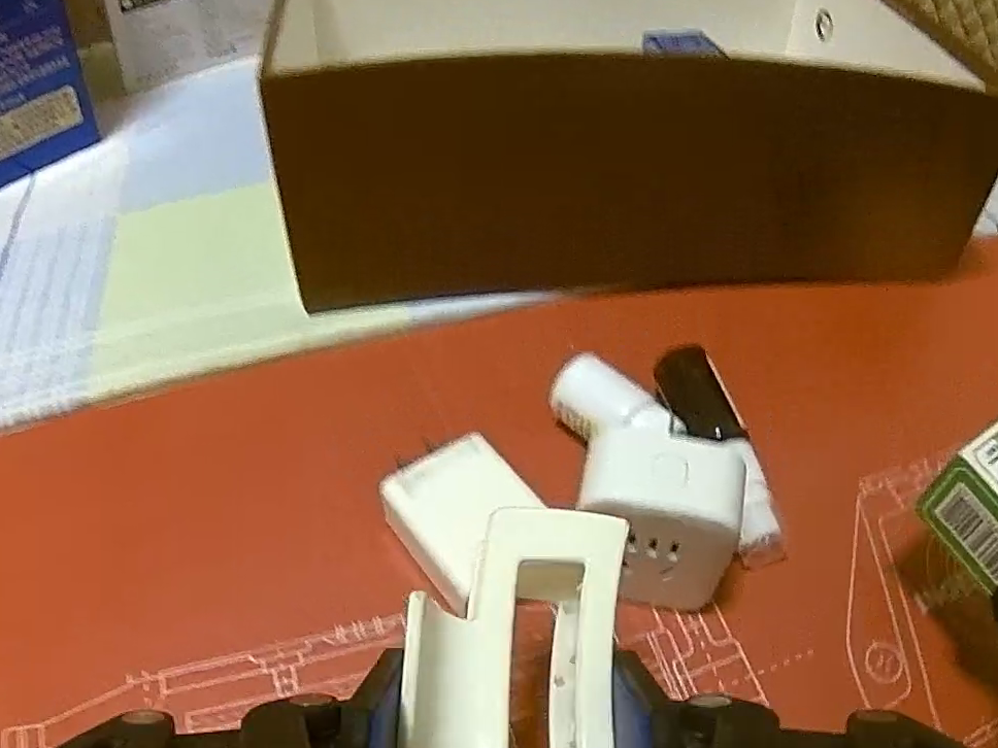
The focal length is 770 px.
Would the NumPy slice img[:, :img.shape[1] // 2] include the white cube socket adapter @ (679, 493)?
A) no
B) yes
Answer:
A)
In a left-right mirrored copy of this photo, which side shows the white cube socket adapter, right or left?
A) right
B) left
Answer:
B)
